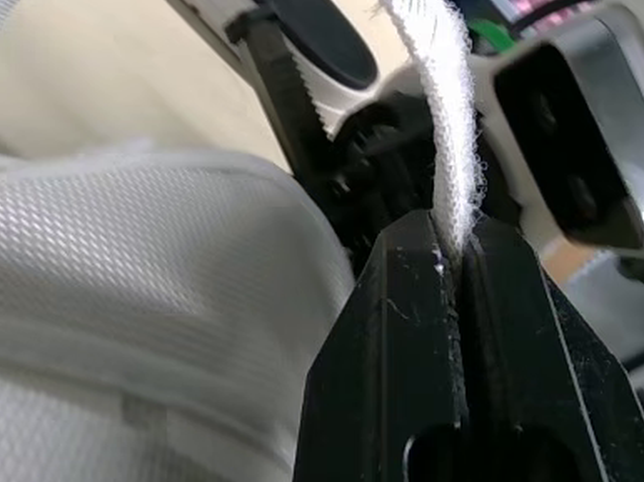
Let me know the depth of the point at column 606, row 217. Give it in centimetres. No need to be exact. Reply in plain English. The point at column 606, row 217 is at a depth of 12 cm.
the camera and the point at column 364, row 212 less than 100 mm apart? nope
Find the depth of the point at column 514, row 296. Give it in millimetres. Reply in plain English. Seen from the camera, the point at column 514, row 296 lies at a depth of 69 mm.
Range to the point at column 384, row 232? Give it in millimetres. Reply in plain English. The z-distance from the camera to the point at column 384, row 232 is 83 mm.
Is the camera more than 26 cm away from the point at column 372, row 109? nope
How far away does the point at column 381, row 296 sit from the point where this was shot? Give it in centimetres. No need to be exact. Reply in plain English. The point at column 381, row 296 is at a depth of 7 cm.
